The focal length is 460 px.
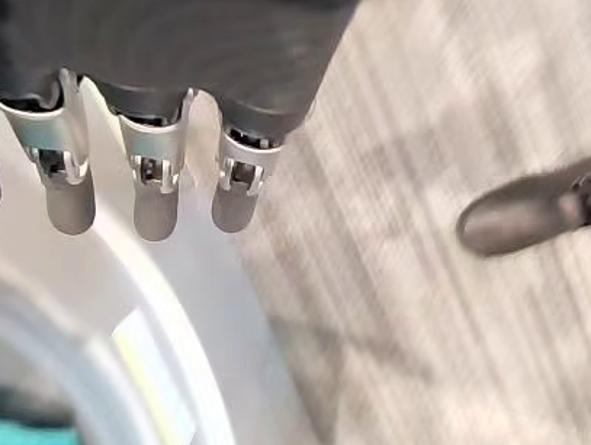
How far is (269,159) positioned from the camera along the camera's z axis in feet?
0.386

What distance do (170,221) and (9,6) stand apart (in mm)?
113

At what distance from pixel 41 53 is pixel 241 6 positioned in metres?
0.027

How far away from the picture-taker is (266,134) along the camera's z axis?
0.098m

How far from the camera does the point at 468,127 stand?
54.5 centimetres

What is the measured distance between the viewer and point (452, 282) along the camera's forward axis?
59.6cm

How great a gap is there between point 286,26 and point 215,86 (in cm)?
1.5

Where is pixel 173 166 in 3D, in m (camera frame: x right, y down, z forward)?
(-0.034, -0.016, 0.127)

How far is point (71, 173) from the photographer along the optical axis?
11.7 centimetres

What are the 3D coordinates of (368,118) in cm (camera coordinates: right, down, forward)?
(8.7, -12.5, 55.5)

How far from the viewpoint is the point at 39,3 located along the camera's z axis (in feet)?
0.163

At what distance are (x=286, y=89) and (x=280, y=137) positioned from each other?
3.4cm

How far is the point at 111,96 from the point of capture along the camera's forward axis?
7.9 centimetres

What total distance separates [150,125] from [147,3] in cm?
5.2

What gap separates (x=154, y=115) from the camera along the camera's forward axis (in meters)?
0.094

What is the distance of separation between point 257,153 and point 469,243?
516 millimetres

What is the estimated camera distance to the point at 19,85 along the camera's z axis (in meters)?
0.065

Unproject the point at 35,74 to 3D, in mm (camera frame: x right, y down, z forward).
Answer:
(-37, -21, 63)
